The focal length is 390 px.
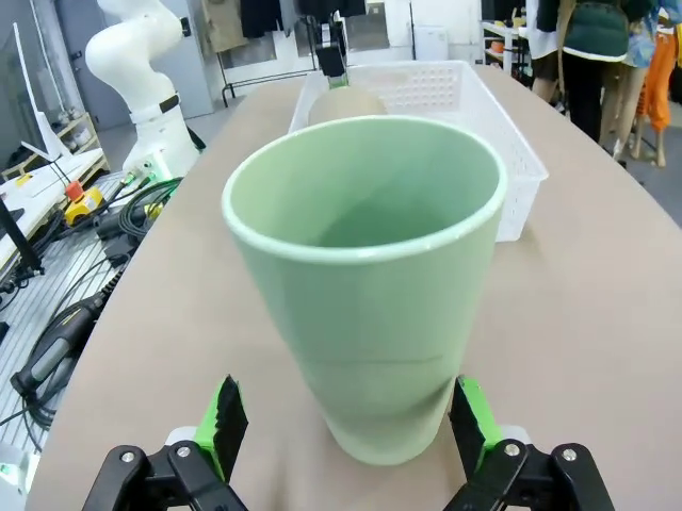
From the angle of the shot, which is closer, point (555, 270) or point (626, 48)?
point (555, 270)

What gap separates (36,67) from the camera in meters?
2.133

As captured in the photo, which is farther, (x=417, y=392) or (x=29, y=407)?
(x=29, y=407)

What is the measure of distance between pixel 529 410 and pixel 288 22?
390.3 centimetres

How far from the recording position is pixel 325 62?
0.404 m

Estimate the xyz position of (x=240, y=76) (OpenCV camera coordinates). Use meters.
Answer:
(-1.066, -2.004, 3.551)

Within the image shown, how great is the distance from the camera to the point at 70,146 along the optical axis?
95.35 inches

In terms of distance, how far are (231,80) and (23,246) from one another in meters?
3.719

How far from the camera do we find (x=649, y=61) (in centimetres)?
131.3

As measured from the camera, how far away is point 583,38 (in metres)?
1.207

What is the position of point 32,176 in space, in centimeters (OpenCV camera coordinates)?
(-101.3, -30.9, 94.4)

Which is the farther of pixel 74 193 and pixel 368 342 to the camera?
pixel 74 193

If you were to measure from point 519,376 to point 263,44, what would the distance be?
13.030 ft

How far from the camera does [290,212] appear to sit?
0.129 meters

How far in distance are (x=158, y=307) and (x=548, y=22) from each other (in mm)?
2046

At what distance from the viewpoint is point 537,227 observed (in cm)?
33.1

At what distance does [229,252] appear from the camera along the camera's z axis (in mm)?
358

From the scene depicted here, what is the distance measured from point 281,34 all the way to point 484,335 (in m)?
3.885

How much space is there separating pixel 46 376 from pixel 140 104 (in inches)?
21.59

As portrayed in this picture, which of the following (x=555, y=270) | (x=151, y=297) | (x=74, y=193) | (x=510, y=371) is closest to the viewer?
(x=510, y=371)

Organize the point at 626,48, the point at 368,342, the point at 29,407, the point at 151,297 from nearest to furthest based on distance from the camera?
the point at 368,342 → the point at 151,297 → the point at 29,407 → the point at 626,48

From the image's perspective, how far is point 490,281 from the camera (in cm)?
28.8

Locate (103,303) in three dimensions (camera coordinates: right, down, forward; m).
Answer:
(-0.351, 0.048, 0.492)
